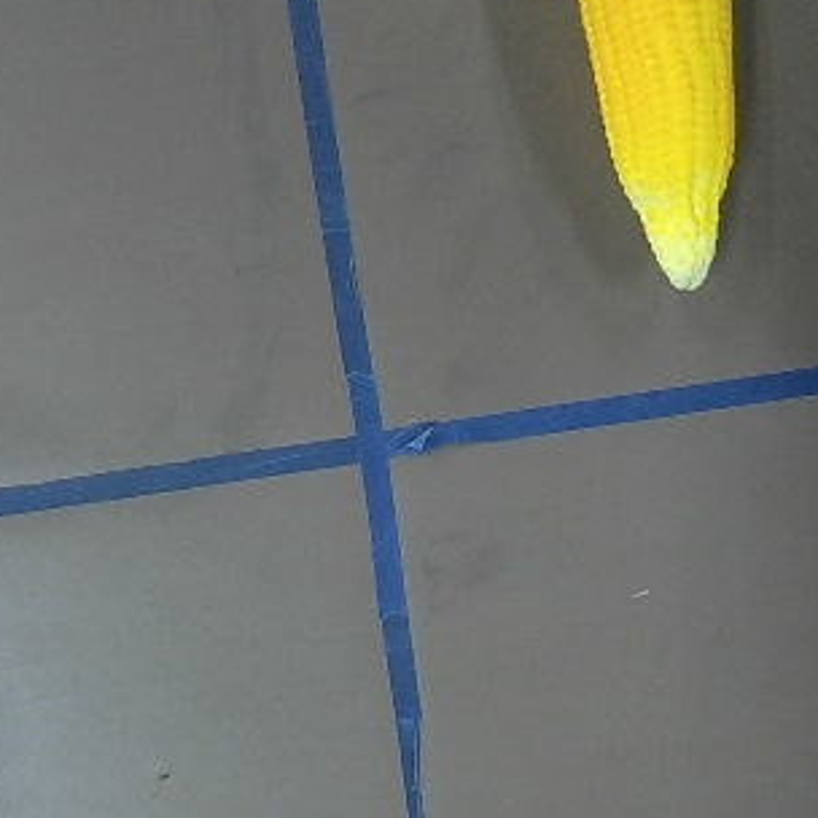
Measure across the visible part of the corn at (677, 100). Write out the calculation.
Real size ≈ 4.2 cm
Endpoints: (601, 104), (733, 98)
Size in the image = √((733 - 601)² + (104 - 98)²) = 132 px
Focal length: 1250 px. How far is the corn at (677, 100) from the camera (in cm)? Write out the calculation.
Distance from the camera = focal length · real size / size in the image = 1250 · 4.2 / 132 = 39.8 cm
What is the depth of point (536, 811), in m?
0.478
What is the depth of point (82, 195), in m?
0.433
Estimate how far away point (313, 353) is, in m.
0.446
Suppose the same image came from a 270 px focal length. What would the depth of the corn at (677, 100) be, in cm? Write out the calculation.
Distance from the camera = focal length · real size / size in the image = 270 · 4.2 / 132 = 8.6 cm
